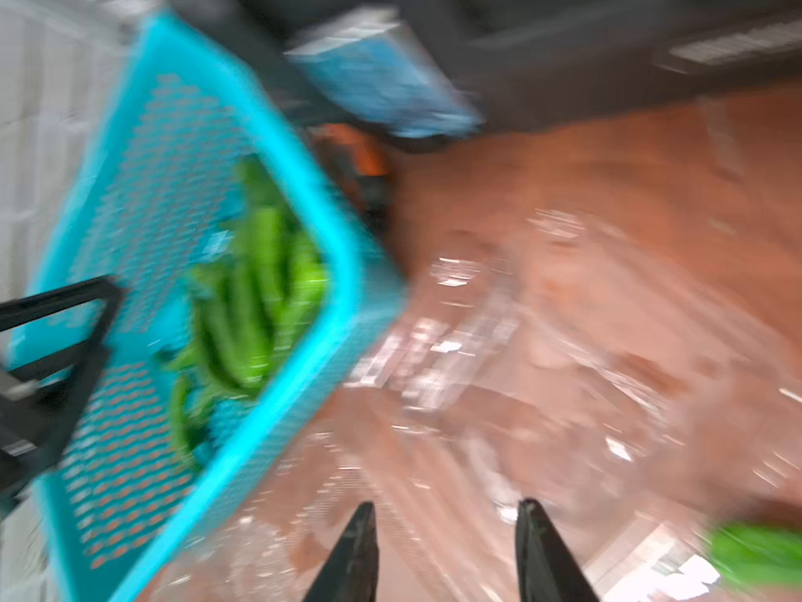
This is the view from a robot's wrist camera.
Compared with the right side of the image, does the left side show more or less of the blue basket seen at (125, 505)? Answer: more
What sign is the pepper seen at (755, 554)'s horizontal offset from centre if leftward counts as positive, positive or negative? Answer: negative
